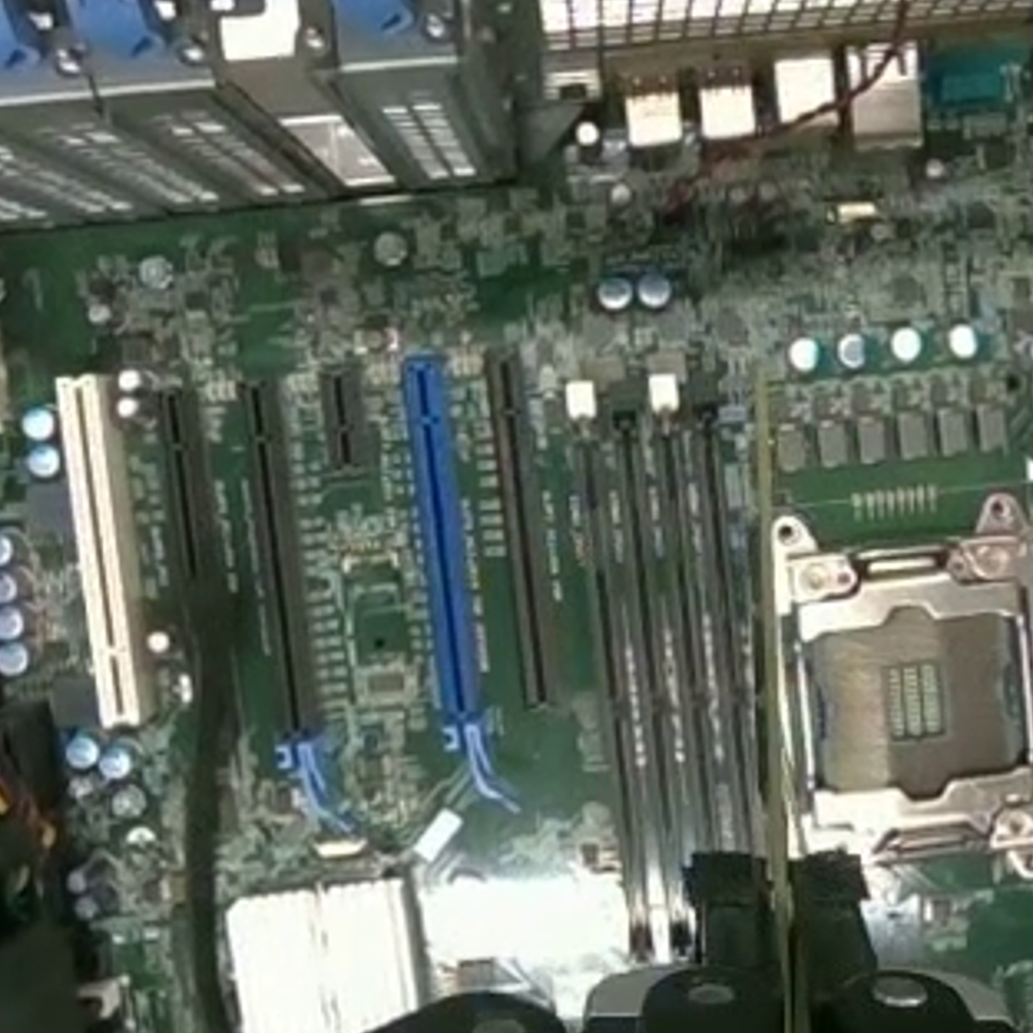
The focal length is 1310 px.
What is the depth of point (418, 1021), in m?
0.101
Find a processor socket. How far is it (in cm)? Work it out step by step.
Position in the image: (918, 650)
Endpoints: (908, 547), (928, 854)
Size in the image = √((928 − 908)² + (854 − 547)²) = 308 px
Physical size ≈ 8.1 cm
Distance = focal length × physical size / size in the image = 1310 × 8.1 / 308 = 34.5 cm
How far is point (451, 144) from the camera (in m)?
0.284
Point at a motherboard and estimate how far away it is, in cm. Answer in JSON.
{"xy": [677, 501], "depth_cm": 33.5}
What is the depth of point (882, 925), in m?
0.343
